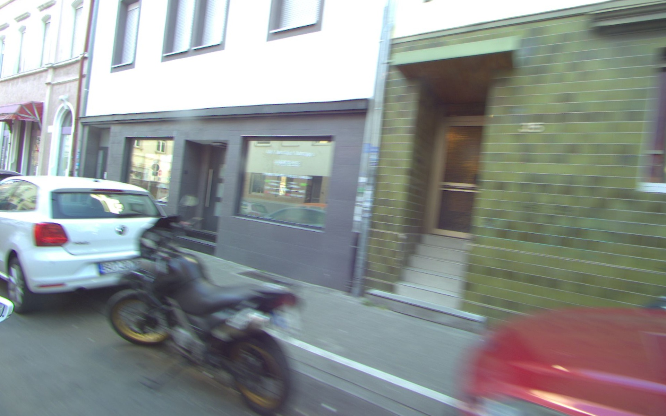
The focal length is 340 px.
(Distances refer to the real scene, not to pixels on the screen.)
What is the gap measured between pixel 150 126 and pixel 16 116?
23.6 feet

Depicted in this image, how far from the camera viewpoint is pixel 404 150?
5318mm

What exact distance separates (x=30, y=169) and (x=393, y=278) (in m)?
16.1

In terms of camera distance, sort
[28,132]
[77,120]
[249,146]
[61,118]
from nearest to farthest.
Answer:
1. [249,146]
2. [77,120]
3. [61,118]
4. [28,132]

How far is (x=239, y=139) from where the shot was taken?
7273 millimetres

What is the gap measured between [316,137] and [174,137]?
165 inches

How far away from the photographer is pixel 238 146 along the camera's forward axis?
7.20 metres

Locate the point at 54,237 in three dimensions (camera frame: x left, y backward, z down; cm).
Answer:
(295, -360, 21)

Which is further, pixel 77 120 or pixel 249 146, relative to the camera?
pixel 77 120

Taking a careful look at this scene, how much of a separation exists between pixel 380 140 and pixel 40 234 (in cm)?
450

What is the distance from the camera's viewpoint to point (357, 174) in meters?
5.73

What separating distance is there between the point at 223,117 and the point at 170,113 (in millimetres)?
1890

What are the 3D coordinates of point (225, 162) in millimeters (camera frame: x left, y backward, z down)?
(2639, -8331, -1295)

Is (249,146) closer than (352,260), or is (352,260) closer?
(352,260)

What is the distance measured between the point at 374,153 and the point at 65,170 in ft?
39.9

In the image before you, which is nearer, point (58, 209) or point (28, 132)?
point (58, 209)

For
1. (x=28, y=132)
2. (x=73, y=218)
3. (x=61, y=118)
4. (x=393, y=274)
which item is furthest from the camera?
(x=28, y=132)

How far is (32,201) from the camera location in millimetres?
3877

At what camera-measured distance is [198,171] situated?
864cm

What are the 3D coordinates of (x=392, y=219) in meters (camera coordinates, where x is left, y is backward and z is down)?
(-0.91, -5.40, 0.04)

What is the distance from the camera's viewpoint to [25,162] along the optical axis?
13835mm

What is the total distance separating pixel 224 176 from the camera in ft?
27.5

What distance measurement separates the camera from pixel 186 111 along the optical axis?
8271mm
